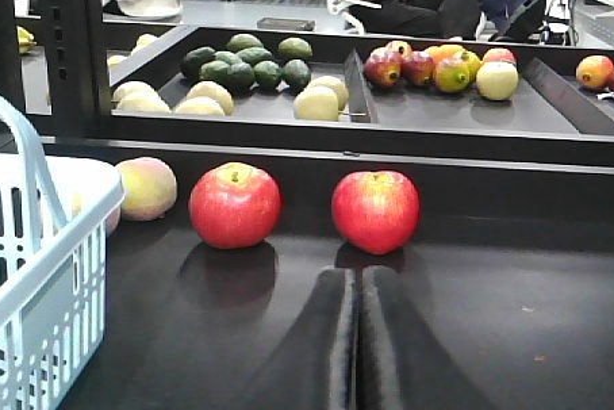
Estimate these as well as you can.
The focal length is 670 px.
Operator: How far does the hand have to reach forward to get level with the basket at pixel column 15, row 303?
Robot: 8.7 inches or so.
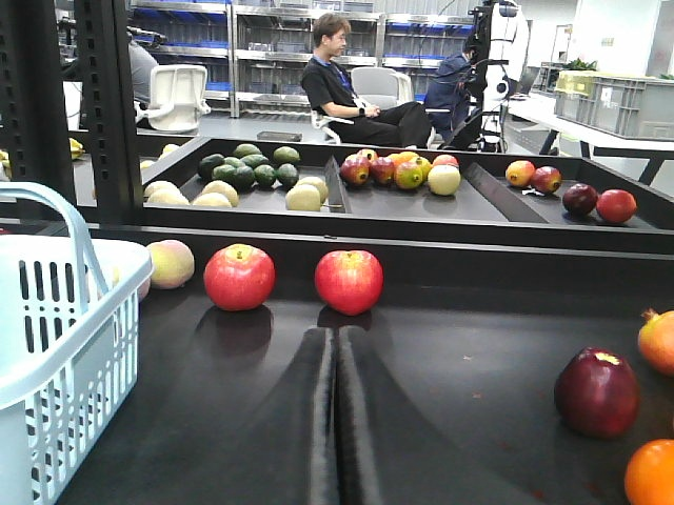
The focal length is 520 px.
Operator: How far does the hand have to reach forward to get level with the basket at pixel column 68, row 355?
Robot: 8.7 inches or so.
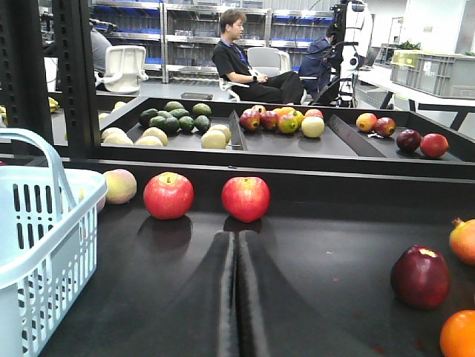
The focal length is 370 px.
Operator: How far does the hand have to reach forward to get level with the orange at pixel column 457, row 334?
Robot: 8.5 inches or so.
